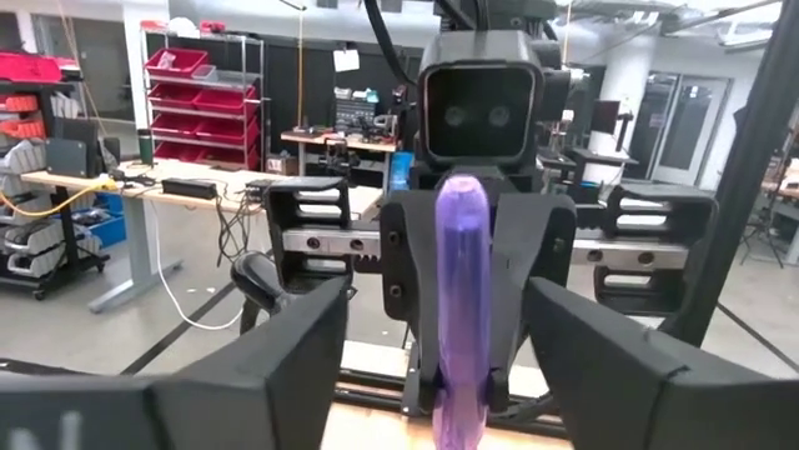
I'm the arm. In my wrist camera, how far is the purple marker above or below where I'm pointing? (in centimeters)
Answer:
down 2.5
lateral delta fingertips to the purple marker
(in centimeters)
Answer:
right 0.5
